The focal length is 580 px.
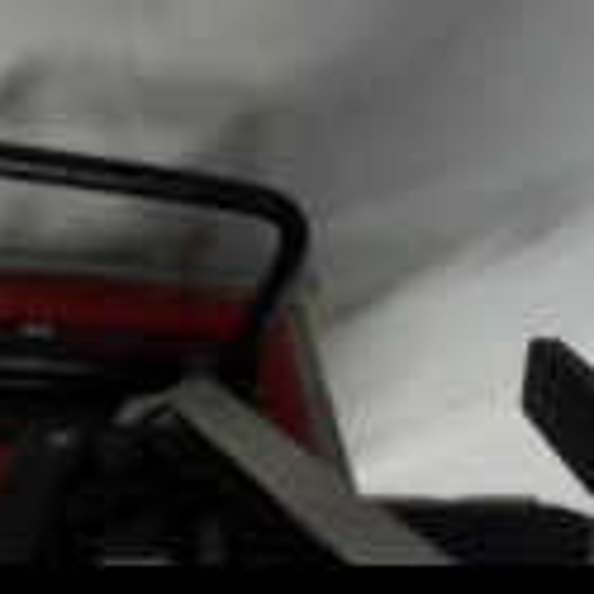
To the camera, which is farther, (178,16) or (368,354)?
(368,354)

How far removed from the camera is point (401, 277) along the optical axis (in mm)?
223

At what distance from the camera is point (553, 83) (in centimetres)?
18.6

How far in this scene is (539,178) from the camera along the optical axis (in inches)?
8.14

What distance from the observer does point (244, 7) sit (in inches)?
6.17

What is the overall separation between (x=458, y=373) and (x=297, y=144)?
0.435 feet

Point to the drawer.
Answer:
(45, 411)

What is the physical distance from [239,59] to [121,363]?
95 millimetres

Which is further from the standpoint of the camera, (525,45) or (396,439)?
(396,439)

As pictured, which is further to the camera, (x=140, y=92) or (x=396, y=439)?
(x=396, y=439)

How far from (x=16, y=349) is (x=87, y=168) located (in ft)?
0.204

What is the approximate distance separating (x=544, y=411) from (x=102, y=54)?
14.9 cm

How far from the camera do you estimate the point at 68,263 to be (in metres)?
0.190

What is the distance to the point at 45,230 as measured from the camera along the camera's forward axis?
187 millimetres

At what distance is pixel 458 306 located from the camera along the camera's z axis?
9.31 inches

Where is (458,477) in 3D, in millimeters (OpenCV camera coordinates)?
(83, 93, 307)

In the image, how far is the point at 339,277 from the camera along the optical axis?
218 mm

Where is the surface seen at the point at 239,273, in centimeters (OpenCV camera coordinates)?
(-2.1, -0.9, 20.9)
